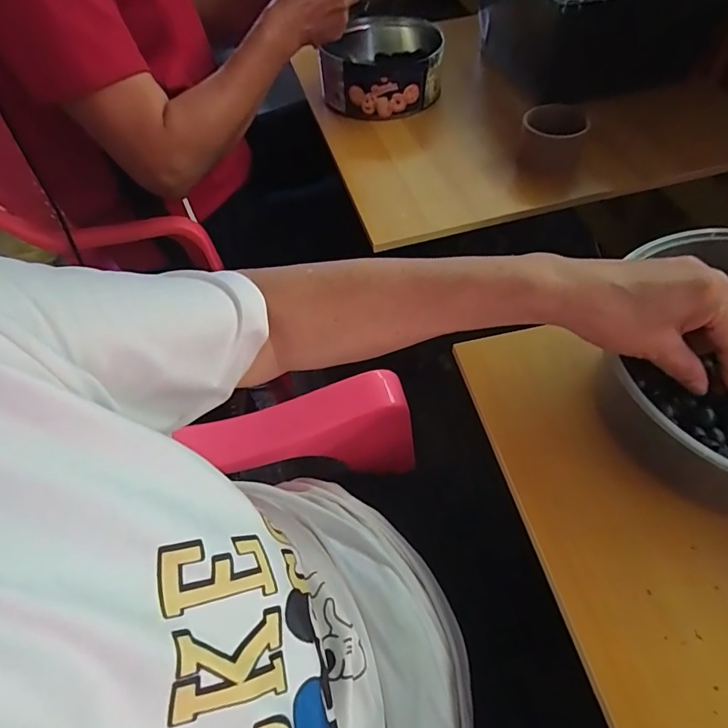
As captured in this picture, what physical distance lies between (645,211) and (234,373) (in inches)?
23.58

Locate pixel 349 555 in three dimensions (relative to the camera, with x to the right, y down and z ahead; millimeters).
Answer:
(-11, 152, 378)

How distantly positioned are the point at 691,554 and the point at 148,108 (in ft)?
2.28

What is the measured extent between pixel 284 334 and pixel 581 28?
0.66 metres

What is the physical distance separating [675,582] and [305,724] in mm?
260

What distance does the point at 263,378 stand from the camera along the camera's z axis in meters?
0.38

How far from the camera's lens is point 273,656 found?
9.11 inches

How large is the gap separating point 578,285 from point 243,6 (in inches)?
34.43

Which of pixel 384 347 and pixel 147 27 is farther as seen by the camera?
pixel 147 27

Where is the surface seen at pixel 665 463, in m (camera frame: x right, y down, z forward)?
(0.227, 0.075, 0.357)

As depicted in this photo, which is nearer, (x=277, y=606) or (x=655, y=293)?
(x=277, y=606)

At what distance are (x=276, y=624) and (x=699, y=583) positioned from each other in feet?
0.93

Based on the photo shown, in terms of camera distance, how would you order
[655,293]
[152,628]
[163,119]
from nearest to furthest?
[152,628], [655,293], [163,119]

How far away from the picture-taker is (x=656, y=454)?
14.22 inches

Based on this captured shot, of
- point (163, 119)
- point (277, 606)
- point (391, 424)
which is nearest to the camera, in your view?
point (277, 606)

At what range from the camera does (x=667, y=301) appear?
282mm

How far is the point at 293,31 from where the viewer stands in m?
0.63

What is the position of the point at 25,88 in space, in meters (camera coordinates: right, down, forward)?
(-0.410, -0.333, 0.590)

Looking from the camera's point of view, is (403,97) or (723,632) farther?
(403,97)

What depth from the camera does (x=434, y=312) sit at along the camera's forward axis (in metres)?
0.32

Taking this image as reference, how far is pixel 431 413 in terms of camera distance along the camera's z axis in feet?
3.34

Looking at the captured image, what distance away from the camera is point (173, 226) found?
0.74 metres

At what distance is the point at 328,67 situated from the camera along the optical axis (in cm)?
78.7
